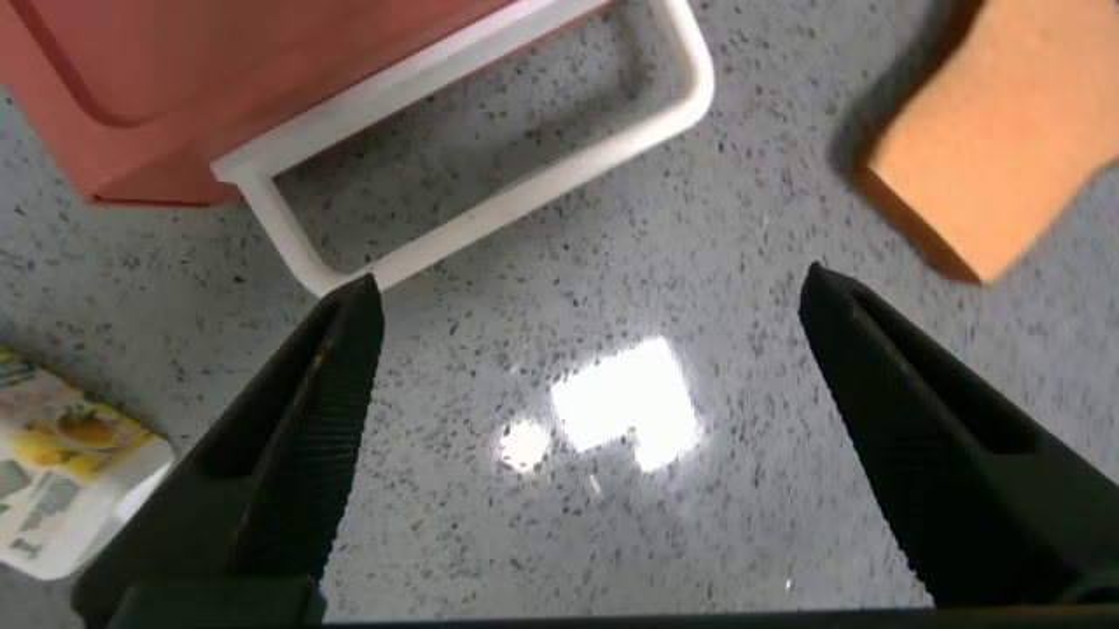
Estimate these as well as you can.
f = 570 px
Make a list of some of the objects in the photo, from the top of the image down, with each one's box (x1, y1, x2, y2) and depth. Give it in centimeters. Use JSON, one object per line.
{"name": "orange block", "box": [855, 0, 1119, 283], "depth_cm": 21.9}
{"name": "red plastic container", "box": [0, 0, 514, 206], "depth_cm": 13.3}

